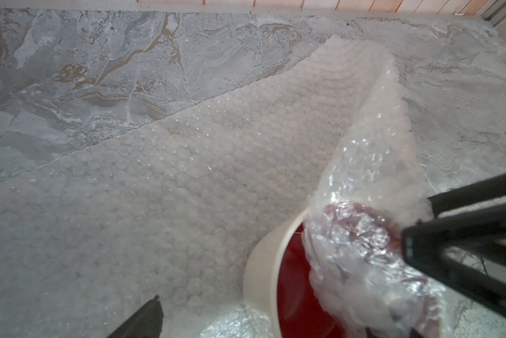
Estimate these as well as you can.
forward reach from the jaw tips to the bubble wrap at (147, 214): 0.066m
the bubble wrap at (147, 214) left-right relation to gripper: Left
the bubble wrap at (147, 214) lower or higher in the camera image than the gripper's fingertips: Higher
